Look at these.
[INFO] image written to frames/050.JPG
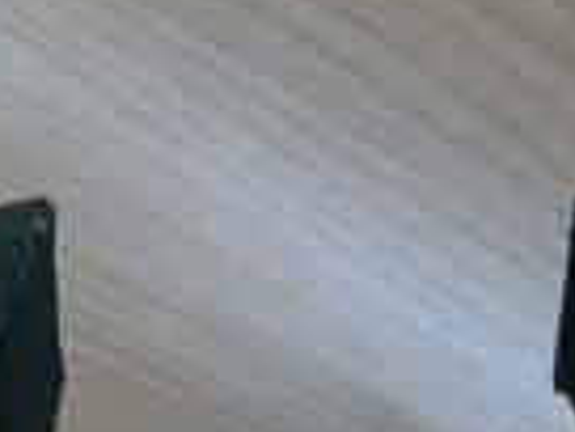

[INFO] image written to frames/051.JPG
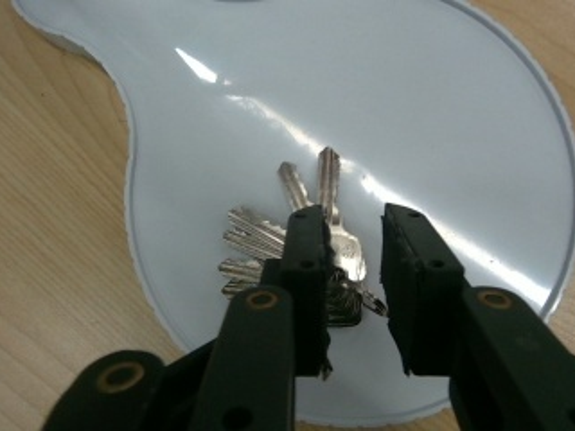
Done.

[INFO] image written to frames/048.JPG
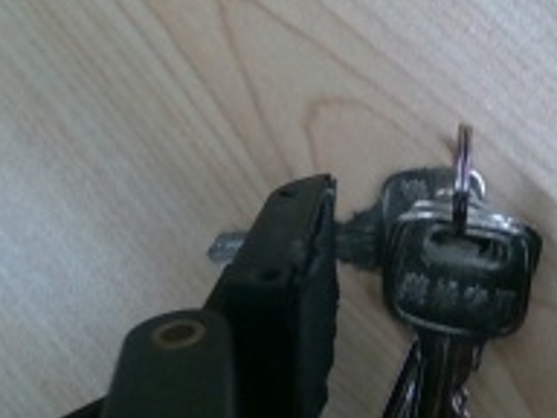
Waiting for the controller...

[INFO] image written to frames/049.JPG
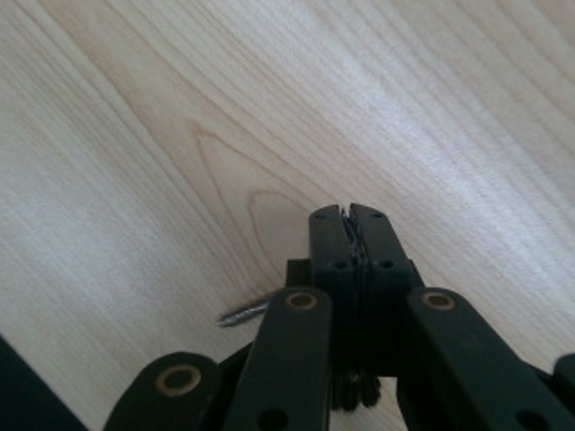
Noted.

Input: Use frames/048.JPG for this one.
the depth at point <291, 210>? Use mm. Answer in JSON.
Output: {"result_mm": 87}
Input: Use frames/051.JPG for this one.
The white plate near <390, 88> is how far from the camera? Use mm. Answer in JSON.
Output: {"result_mm": 147}
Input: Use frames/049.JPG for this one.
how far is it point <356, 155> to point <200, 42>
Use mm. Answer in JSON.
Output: {"result_mm": 65}
